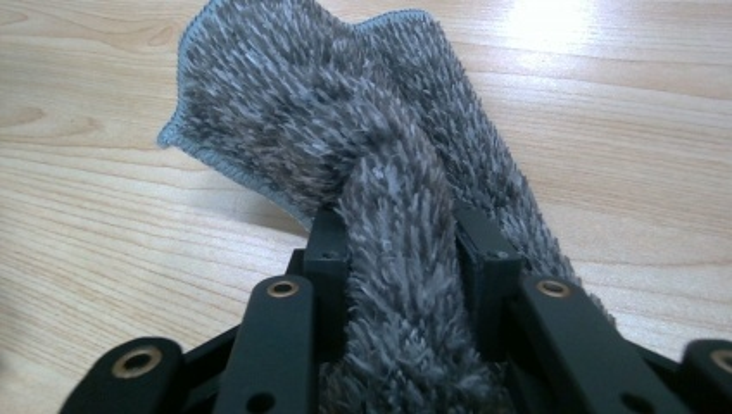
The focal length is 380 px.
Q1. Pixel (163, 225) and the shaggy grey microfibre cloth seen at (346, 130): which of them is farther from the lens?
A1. pixel (163, 225)

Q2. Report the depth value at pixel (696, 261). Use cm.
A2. 10.7 centimetres

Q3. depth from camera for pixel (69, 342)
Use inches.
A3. 5.1 inches

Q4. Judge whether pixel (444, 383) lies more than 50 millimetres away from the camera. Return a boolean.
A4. true

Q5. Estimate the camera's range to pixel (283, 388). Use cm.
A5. 4.9 centimetres

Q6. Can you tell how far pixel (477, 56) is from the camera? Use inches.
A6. 6.1 inches

